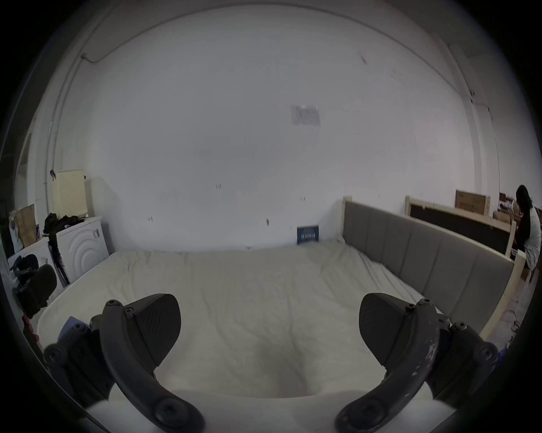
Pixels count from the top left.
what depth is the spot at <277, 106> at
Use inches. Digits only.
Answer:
39.8
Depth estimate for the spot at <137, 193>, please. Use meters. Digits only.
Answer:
1.046
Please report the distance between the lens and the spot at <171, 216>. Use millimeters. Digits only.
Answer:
1115
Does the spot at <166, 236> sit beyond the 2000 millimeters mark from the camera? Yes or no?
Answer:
no
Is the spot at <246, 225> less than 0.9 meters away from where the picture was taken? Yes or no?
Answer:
no
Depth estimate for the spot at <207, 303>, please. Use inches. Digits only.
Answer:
22.5
